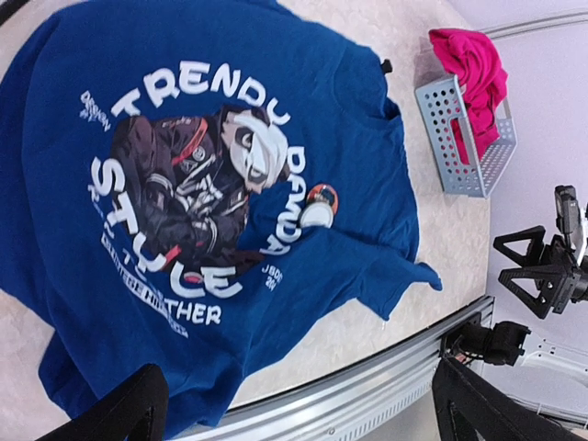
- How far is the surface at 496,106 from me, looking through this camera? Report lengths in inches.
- 22.5 in
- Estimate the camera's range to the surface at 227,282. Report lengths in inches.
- 10.2 in
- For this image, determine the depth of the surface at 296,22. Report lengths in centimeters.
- 28.0 cm
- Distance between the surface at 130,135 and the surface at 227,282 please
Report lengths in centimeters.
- 14.3 cm
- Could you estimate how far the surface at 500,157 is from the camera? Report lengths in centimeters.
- 56.0 cm
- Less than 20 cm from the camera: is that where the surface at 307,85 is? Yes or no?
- No
